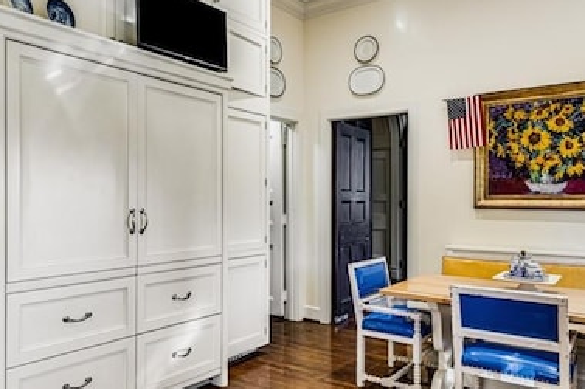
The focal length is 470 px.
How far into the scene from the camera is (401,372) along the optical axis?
323cm

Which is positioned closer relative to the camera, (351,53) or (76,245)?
(76,245)

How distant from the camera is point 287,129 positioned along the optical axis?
5.17 metres

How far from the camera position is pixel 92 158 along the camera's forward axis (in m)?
2.51

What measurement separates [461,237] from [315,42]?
8.41 feet

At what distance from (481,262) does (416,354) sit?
3.82 ft

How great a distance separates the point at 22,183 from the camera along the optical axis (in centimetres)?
224

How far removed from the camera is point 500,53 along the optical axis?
402cm

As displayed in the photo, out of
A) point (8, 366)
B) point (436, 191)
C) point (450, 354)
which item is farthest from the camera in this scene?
point (436, 191)

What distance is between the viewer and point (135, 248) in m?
2.71

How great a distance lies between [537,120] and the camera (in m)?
3.78

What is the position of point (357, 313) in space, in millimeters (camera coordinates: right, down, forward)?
(451, 824, 3242)

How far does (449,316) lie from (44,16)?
2.94 metres

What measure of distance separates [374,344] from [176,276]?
2.10 metres

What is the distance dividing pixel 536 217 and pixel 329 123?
221 centimetres

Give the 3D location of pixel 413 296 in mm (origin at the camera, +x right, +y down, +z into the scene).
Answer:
(726, 614, 2815)

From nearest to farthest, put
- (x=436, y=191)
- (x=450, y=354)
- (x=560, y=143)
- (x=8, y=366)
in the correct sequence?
1. (x=8, y=366)
2. (x=450, y=354)
3. (x=560, y=143)
4. (x=436, y=191)

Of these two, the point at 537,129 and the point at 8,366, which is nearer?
the point at 8,366

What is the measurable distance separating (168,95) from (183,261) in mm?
1034

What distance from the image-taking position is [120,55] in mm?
2612

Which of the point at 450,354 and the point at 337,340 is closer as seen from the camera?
the point at 450,354

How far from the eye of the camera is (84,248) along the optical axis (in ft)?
8.11

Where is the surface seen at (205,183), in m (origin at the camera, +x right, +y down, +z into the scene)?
(-0.57, -0.07, 3.13)
